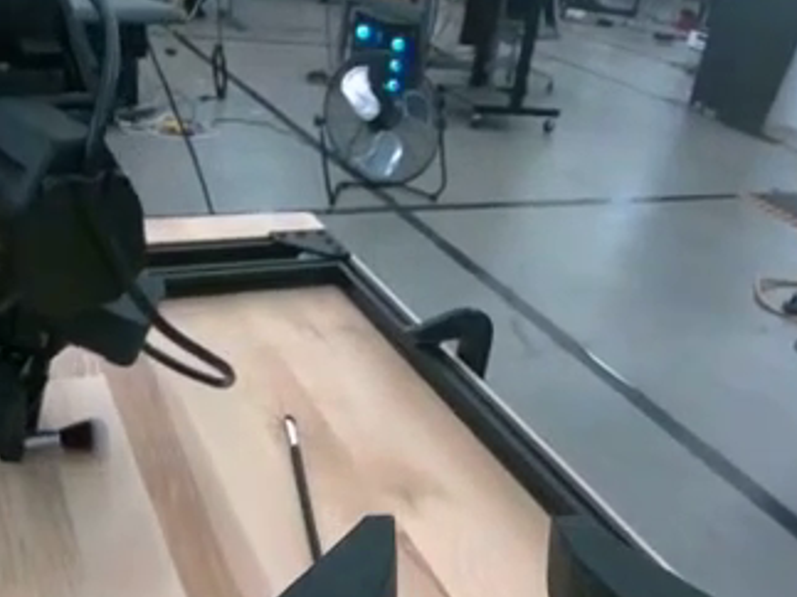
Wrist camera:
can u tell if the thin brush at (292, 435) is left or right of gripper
Left, no doubt.

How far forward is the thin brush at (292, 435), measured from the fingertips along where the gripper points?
393 mm forward.

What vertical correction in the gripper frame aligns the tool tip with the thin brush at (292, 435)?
It's 148 mm down in the gripper's frame.

